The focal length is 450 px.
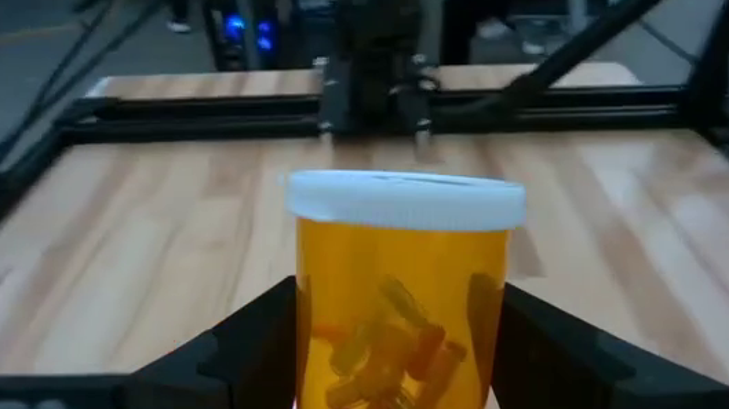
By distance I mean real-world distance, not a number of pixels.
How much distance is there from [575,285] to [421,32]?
278 millimetres

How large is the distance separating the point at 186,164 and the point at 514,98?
0.369m

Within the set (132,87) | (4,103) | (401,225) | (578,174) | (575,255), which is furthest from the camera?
(4,103)

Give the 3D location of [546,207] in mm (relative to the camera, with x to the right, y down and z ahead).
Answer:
(168, 3, 417)

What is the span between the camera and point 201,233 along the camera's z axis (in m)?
0.397

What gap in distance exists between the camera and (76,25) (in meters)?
3.139

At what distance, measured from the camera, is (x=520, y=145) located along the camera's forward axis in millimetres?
500

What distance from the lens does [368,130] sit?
50.8 cm

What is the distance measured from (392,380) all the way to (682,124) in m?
0.582

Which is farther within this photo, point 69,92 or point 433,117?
point 69,92

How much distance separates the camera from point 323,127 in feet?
1.620

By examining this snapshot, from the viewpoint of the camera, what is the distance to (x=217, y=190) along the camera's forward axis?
44.5cm

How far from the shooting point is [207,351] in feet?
0.217

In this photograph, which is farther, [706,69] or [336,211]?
[706,69]

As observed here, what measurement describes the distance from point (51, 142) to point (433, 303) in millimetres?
563

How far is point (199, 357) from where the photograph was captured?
0.065 meters

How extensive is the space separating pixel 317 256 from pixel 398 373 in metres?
0.025

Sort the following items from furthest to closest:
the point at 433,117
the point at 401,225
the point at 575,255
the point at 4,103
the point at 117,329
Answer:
the point at 4,103
the point at 433,117
the point at 575,255
the point at 117,329
the point at 401,225

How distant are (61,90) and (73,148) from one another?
2.384 m

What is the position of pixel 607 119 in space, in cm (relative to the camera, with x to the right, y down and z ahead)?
(27.5, -9.7, 51.3)

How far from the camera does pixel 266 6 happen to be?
6.555 feet

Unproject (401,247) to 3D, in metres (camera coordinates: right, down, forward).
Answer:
(0.006, 0.007, 0.072)

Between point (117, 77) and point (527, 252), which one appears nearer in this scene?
point (527, 252)
